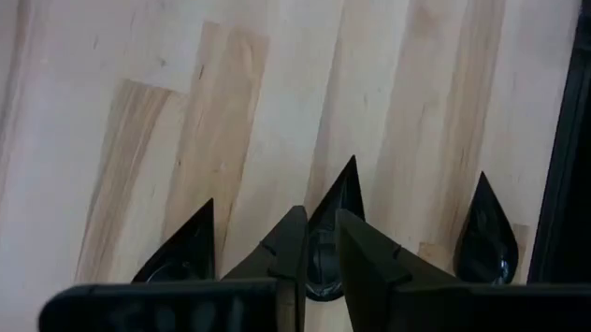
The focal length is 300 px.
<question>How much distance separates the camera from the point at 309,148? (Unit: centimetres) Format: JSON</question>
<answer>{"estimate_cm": 22.6}</answer>
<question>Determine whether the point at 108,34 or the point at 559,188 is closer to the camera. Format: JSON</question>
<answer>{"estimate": "point at 108,34"}</answer>
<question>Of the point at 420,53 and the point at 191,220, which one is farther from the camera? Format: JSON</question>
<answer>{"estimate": "point at 420,53"}</answer>
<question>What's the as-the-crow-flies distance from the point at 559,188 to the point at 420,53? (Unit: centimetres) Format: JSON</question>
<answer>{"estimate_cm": 16.5}</answer>
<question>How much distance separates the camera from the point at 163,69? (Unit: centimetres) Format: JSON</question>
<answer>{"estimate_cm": 20.6}</answer>
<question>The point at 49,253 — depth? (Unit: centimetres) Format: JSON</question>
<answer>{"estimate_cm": 18.7}</answer>
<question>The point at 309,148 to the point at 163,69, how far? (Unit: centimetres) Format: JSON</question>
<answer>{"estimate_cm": 11.5}</answer>
